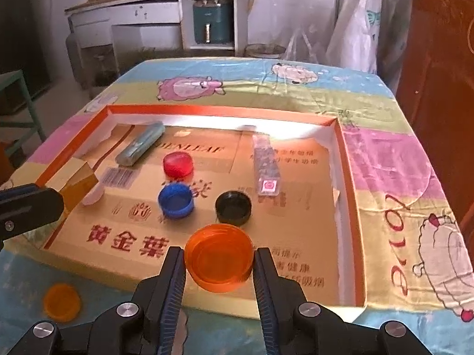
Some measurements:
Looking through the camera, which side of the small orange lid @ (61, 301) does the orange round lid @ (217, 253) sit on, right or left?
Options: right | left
right
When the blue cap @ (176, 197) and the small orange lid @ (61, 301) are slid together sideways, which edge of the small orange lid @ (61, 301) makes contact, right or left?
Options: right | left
right
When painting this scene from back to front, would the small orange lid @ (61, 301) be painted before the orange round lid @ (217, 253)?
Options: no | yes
yes
